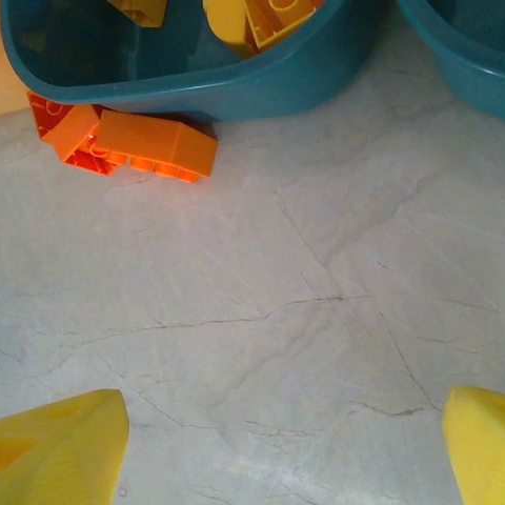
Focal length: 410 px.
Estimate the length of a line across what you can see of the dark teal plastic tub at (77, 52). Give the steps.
True size ≈ 14.6 cm
Edge pixels: (9, 60), (364, 60)
Apparent size = 364 - 9 = 355 px
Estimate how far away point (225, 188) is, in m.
0.206
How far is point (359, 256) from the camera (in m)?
0.179
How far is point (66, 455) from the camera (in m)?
0.070
